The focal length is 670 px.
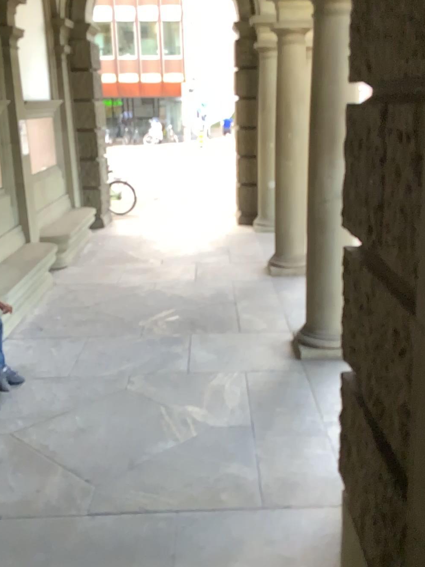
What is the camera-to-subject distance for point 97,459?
14.3 feet

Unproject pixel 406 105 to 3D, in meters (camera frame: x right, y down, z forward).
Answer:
(0.47, -0.43, 1.62)

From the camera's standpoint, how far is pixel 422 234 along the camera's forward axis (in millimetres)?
1424

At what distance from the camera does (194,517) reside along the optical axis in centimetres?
376

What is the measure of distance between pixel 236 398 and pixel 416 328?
3.55m

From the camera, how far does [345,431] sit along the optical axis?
2570 mm

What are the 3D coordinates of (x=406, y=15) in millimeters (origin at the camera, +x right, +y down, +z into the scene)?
(477, -659, 1624)

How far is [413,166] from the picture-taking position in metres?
1.57

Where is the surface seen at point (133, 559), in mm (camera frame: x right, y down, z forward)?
(-385, 1346, 3351)

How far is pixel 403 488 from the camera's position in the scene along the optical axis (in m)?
1.72

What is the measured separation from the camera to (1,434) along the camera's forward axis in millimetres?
4658

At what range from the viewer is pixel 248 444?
4487 mm

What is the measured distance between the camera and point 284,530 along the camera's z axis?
3.59 m
